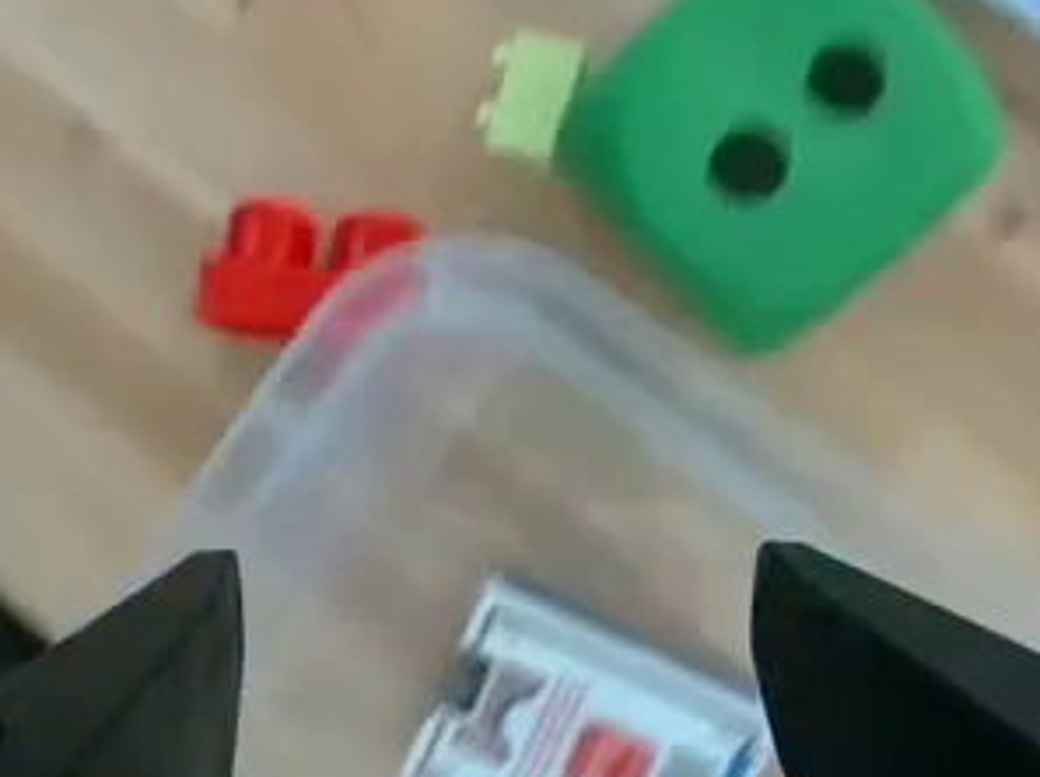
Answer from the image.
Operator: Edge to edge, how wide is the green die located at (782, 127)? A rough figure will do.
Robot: approx. 8 centimeters
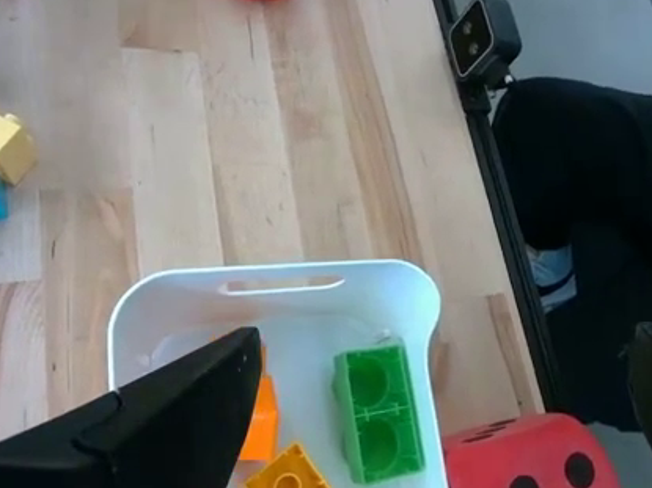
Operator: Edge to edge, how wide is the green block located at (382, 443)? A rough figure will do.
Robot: approx. 4 centimeters
